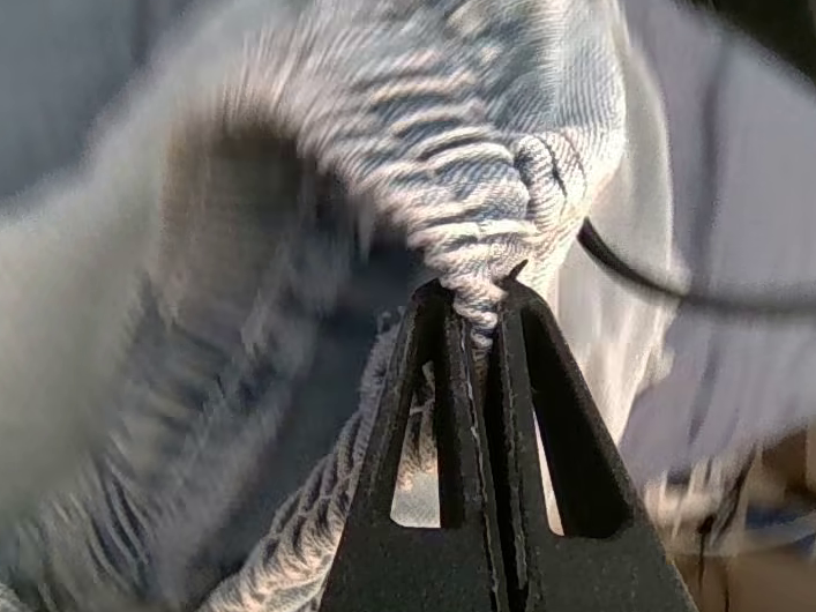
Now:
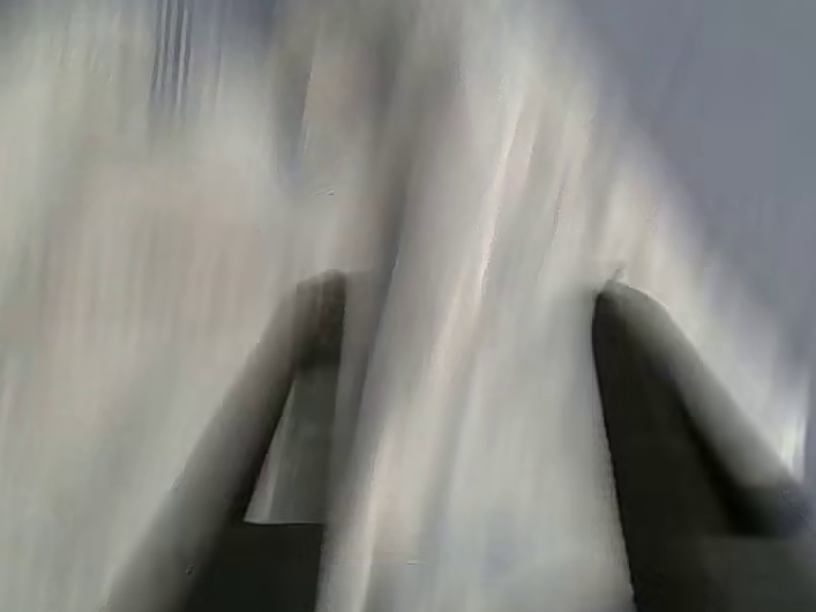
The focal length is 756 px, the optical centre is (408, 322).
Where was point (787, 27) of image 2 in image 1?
out of view
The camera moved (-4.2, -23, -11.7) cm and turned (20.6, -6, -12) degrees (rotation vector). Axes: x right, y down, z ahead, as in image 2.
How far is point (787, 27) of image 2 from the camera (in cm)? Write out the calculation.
Same point in image 1: out of view, so can't triangulate
Estimated depth ≈ 57.1 cm
